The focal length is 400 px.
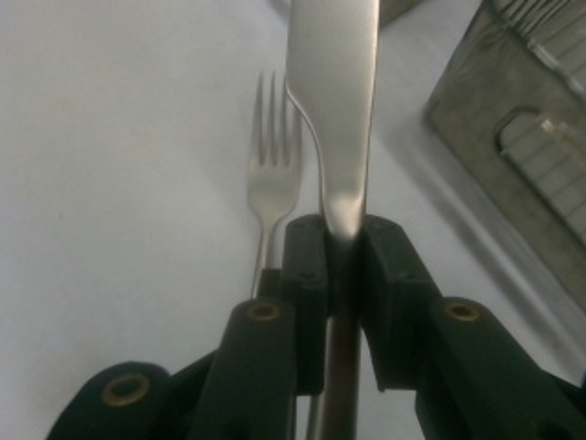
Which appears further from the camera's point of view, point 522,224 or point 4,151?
point 4,151

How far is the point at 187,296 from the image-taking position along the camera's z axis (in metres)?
0.179

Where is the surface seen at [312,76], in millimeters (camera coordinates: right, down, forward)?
(4, -30, 82)

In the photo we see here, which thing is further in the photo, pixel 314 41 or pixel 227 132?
pixel 227 132

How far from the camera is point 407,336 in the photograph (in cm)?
7.1

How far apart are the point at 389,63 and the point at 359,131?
135mm

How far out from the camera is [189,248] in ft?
0.601

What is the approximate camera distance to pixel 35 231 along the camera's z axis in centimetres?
18.7

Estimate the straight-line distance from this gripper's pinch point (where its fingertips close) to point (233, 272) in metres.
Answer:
0.081

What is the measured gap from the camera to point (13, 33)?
0.683ft

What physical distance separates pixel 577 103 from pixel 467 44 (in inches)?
1.66

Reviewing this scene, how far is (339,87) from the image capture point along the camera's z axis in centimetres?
8.1

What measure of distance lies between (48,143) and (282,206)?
118mm

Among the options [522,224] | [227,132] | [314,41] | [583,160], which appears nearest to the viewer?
[314,41]

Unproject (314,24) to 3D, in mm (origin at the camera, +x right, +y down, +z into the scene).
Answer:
(4, -40, 81)

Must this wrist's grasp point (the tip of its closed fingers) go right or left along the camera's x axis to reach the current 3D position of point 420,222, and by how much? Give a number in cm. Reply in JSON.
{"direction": "right", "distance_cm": 4.6}

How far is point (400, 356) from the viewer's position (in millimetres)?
71

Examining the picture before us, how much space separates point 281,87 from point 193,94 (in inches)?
1.72

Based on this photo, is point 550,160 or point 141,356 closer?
point 550,160

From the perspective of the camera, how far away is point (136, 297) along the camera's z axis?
7.08 inches

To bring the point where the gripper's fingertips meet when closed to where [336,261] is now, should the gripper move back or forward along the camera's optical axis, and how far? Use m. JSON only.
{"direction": "back", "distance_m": 0.023}

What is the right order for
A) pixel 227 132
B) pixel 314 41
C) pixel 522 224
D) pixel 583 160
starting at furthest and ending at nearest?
pixel 227 132 → pixel 522 224 → pixel 583 160 → pixel 314 41

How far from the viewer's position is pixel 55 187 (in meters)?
0.191

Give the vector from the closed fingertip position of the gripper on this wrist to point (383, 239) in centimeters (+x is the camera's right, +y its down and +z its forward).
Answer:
(0.7, -0.2, -2.6)

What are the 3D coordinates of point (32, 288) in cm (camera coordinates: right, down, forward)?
(-11.8, 3.1, 18.2)

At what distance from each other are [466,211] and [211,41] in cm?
15.1

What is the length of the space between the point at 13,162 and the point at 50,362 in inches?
3.77
